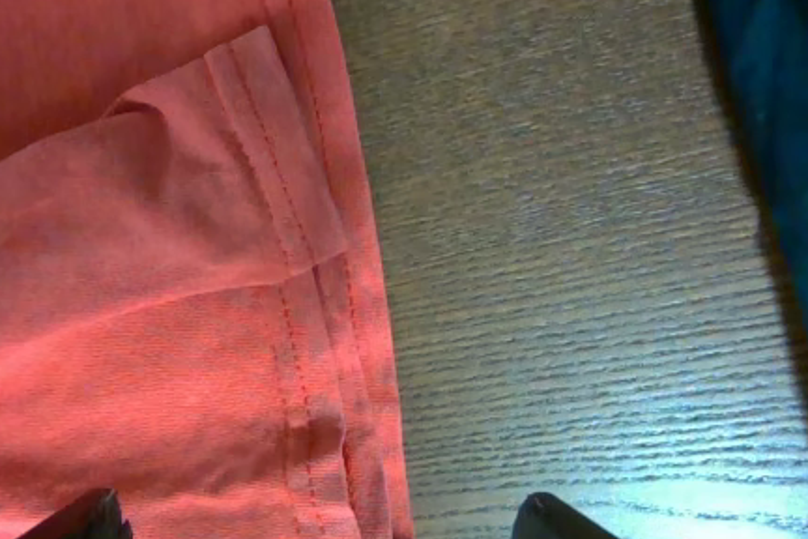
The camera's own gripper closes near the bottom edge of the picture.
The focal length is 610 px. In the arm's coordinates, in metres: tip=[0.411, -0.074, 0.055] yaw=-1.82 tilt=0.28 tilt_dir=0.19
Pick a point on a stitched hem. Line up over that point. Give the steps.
Stitched hem: at (317, 335)
Spot straight below the gripper: (346, 402)
Error right in the picture: about -0.008 m
Error up in the picture: about 0.018 m
Picture right, in the arm's axes = (cos(yaw), sin(yaw)) = (cos(-1.82), sin(-1.82)) = (-0.247, -0.969)
Picture up, in the arm's axes = (-sin(yaw), cos(yaw)) = (0.969, -0.247)
Move = error right * picture right + error up * picture up = -0.008 * (-0.247, -0.969) + 0.018 * (0.969, -0.247) = (0.019, 0.003) m
Target = tip + move = (0.411, -0.074) + (0.019, 0.003) = (0.430, -0.071) m
Length of the move = sqrt(0.019^2 + 0.003^2) = 0.019 m
Already lined up (within 0.02 m)? 0.019 < 0.02, so yes
